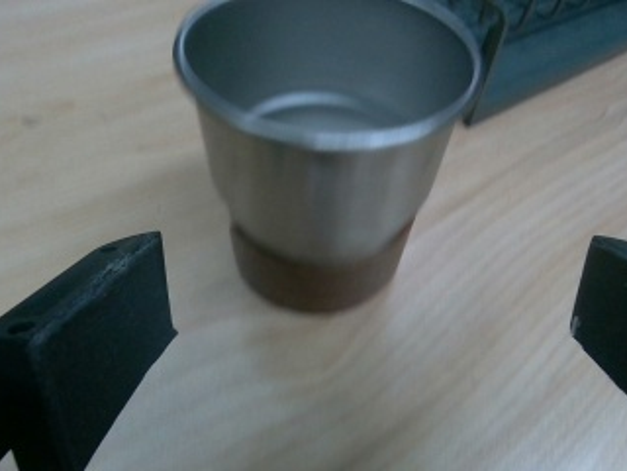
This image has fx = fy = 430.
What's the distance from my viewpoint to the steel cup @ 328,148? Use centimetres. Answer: 9.4cm
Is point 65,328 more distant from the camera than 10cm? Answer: no
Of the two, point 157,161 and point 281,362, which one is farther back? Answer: point 157,161
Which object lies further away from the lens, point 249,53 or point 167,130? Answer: point 167,130
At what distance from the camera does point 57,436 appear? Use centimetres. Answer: 6.0cm
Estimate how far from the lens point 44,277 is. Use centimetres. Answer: 16.3cm
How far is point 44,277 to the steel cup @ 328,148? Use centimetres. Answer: 13.0cm
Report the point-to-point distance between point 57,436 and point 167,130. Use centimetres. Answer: 17.8cm
